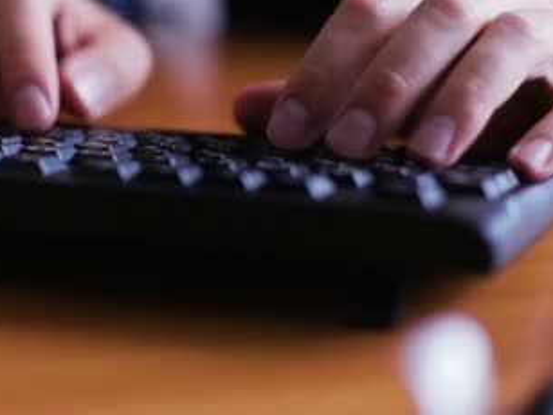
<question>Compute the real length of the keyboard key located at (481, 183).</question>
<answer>18 mm</answer>
